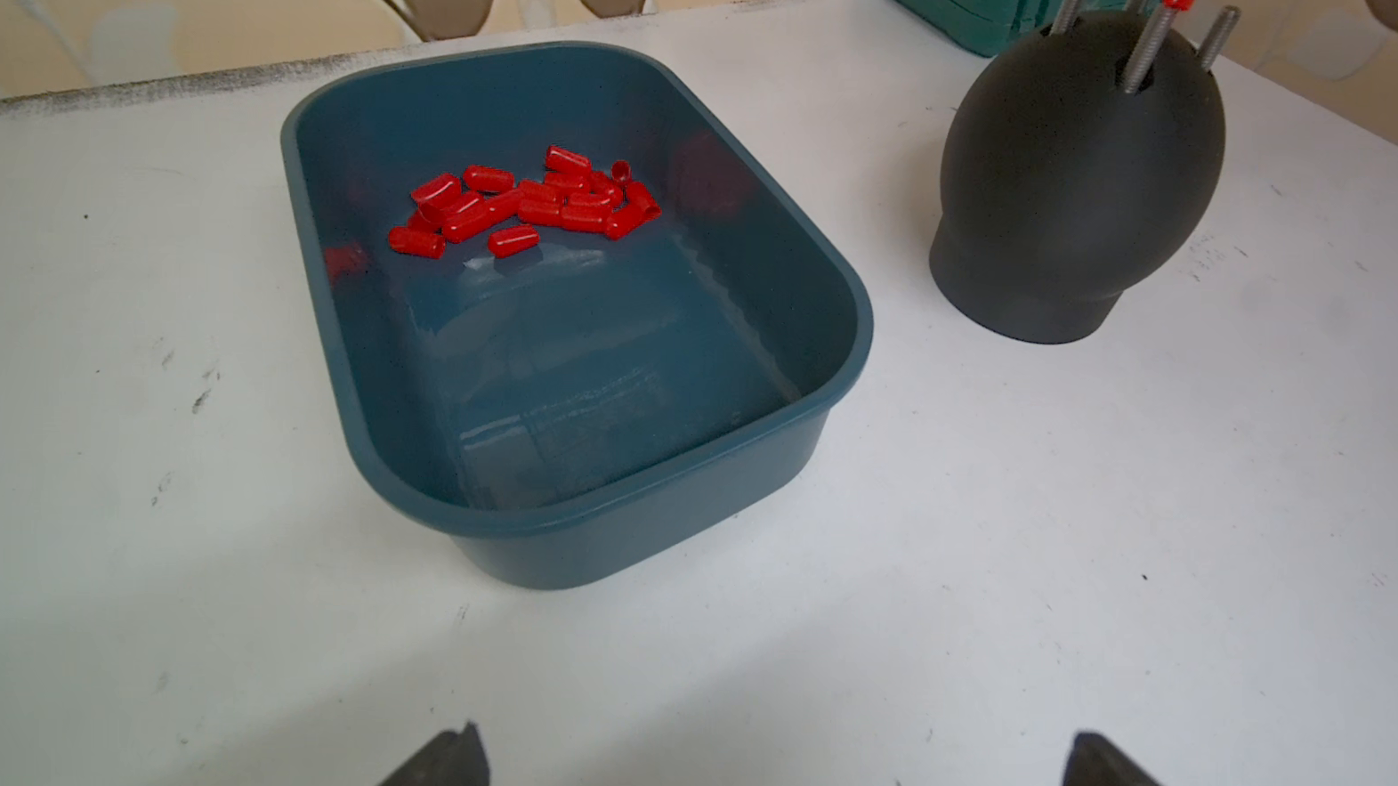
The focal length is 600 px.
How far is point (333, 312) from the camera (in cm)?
18.1
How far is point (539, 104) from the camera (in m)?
0.304
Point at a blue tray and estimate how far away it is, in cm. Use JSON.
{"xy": [581, 392], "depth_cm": 25.4}
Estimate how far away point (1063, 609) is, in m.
0.219
